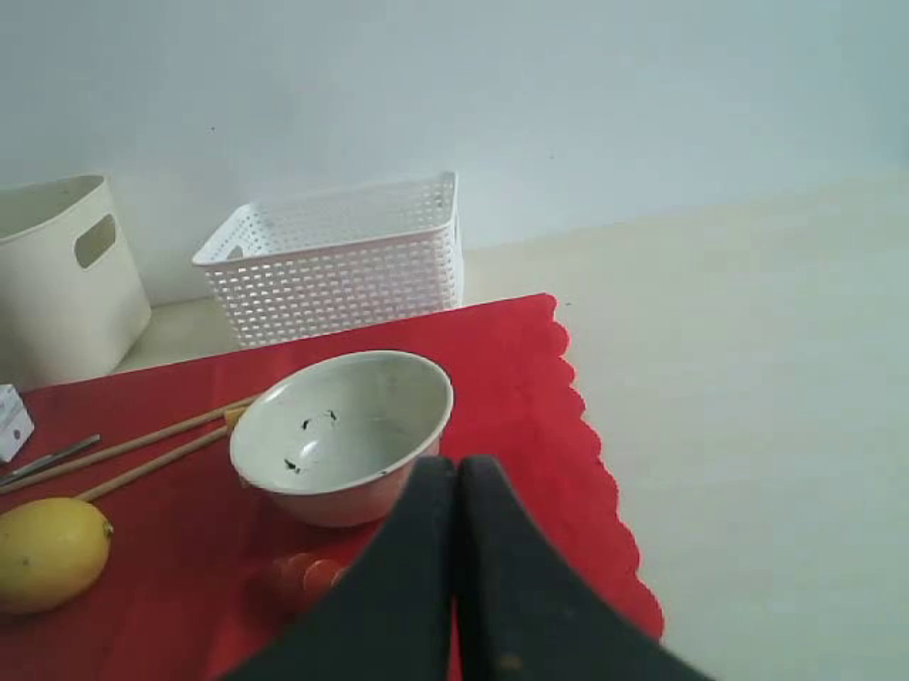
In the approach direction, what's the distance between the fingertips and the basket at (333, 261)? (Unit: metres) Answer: Looks like 0.42 m.
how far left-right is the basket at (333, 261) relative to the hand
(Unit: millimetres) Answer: It's 89 mm to the left.
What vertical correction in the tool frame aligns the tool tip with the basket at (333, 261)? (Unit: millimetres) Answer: You'd move 79 mm down.
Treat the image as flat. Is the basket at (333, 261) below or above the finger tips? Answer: The basket at (333, 261) appears above the finger tips in the image.
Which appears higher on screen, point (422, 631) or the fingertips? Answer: The fingertips are higher in the image.
